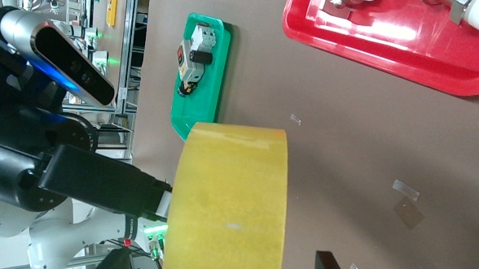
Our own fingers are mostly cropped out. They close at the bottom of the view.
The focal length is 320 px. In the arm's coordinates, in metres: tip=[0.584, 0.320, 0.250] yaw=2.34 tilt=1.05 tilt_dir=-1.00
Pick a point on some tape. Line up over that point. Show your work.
Tape: at (228, 216)
Spot straight below the gripper: (225, 258)
Error right in the picture ≈ 0.015 m
Error up in the picture ≈ 0.024 m
Picture right, in the arm's axes = (cos(yaw), sin(yaw)) = (cos(2.34), sin(2.34)) = (-0.696, 0.718)
Picture up, in the arm's axes = (-sin(yaw), cos(yaw)) = (-0.718, -0.696)
Move = error right * picture right + error up * picture up = 0.015 * (-0.696, 0.718) + 0.024 * (-0.718, -0.696) = (-0.028, -0.006) m
New position = tip + move = (0.584, 0.320) + (-0.028, -0.006) = (0.556, 0.314) m
Length of the move = sqrt((-0.028)^2 + (-0.006)^2) = 0.029 m
Already lined up (within 0.02 m)? 0.029 >= 0.02, so no
